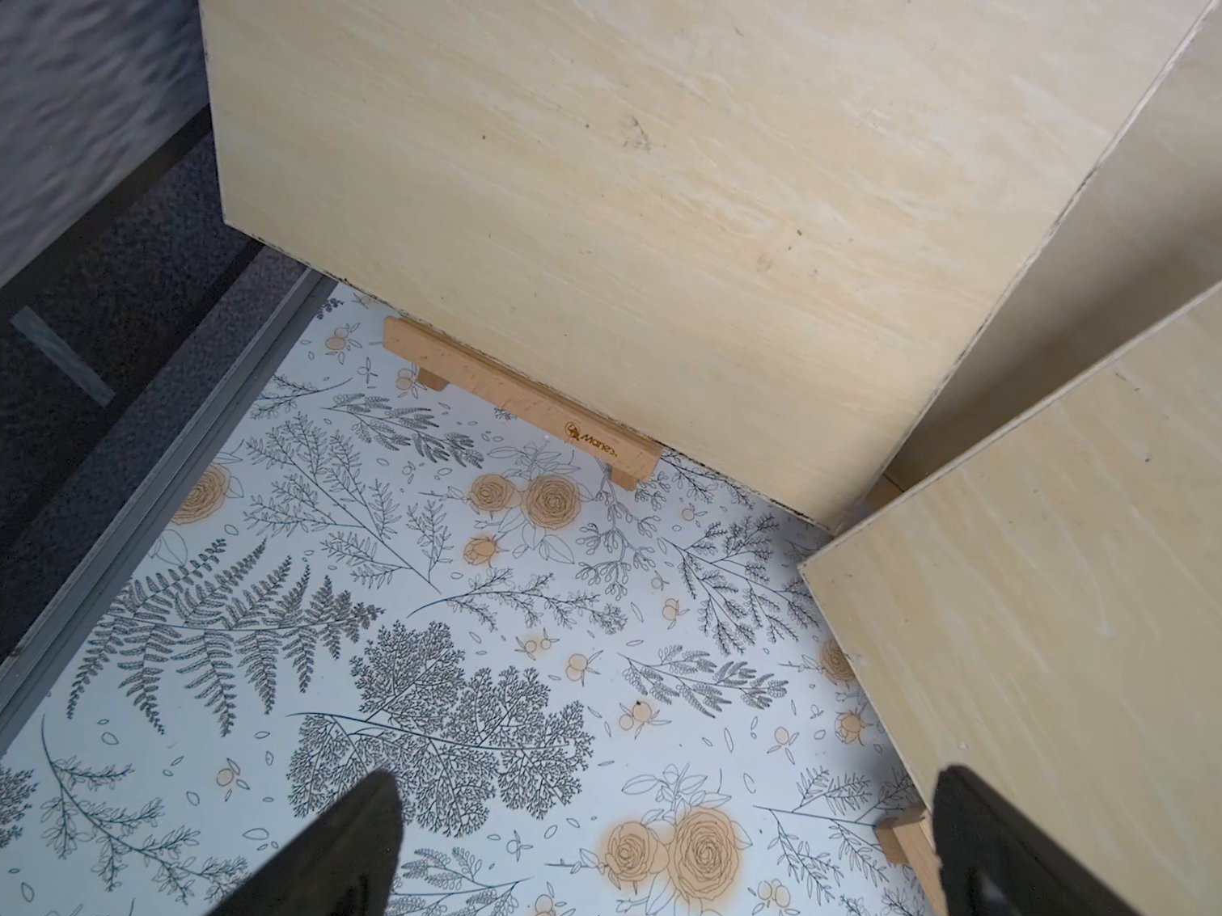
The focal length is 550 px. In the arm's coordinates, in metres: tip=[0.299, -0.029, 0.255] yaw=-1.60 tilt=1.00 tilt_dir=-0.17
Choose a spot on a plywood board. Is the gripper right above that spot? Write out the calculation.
Plywood board: at (1131, 618)
Spot straight below the gripper: (568, 807)
Offset right in the picture ≈ 0.212 m
Offset up in the picture ≈ 0.062 m
Picture right, in the arm's axes = (cos(yaw), sin(yaw)) = (cos(-1.60), sin(-1.60)) = (-0.029, -1.000)
Picture up, in the arm's axes = (-sin(yaw), cos(yaw)) = (1.000, -0.029)
Move = offset right × picture right + offset up × picture up = 0.212 × (-0.029, -1.000) + 0.062 × (1.000, -0.029) = (0.056, -0.214) m
New position = tip + move = (0.299, -0.029) + (0.056, -0.214) = (0.355, -0.243) m
Distance to move = √(0.056² + (-0.214)²) = 0.221 m
Lined up (within 0.02 m)? 0.221 ≥ 0.02, so no
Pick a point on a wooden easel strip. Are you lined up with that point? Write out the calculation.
Wooden easel strip: at (526, 398)
Spot straight below the gripper: (568, 807)
Offset right in the picture ≈ -0.048 m
Offset up in the picture ≈ 0.210 m
Picture right, in the arm's axes = (cos(yaw), sin(yaw)) = (cos(-1.60), sin(-1.60)) = (-0.029, -1.000)
Picture up, in the arm's axes = (-sin(yaw), cos(yaw)) = (1.000, -0.029)
Move = offset right × picture right + offset up × picture up = -0.048 × (-0.029, -1.000) + 0.210 × (1.000, -0.029) = (0.211, 0.042) m
New position = tip + move = (0.299, -0.029) + (0.211, 0.042) = (0.510, 0.013) m
Distance to move = √(0.211² + 0.042²) = 0.215 m
Lined up (within 0.02 m)? 0.215 ≥ 0.02, so no
